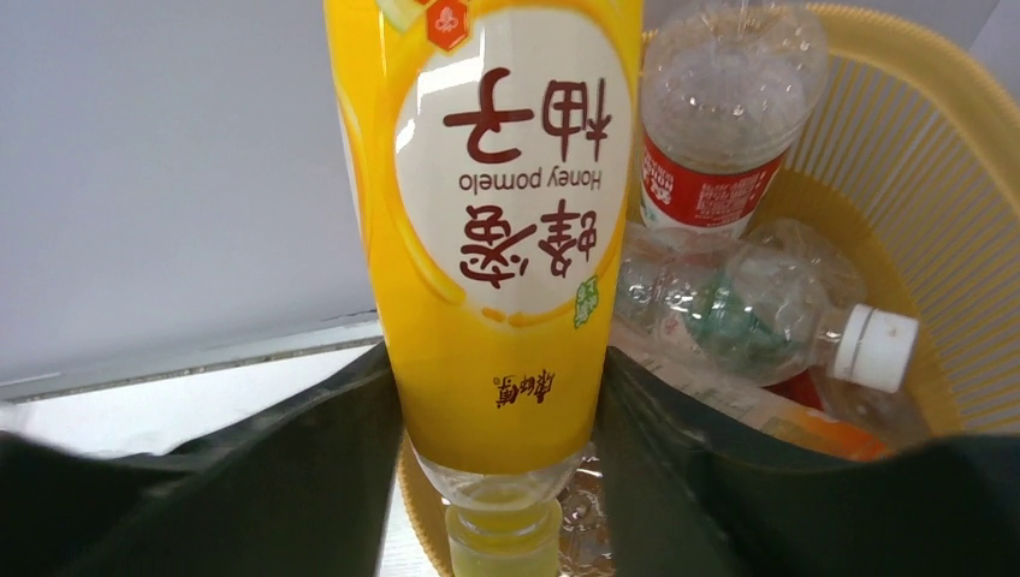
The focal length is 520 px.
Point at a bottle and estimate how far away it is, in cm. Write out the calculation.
Location: (724, 299)
Opposite edges: (744, 377), (780, 252)
Size in pixels = √((780 - 744)² + (377 - 252)²) = 130 px
Actual size ≈ 5.9 cm
Distance = focal length · actual size / size in pixels = 520 · 5.9 / 130 = 23.6 cm
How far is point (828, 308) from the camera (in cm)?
22.2
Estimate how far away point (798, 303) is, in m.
0.227
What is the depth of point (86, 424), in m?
0.640
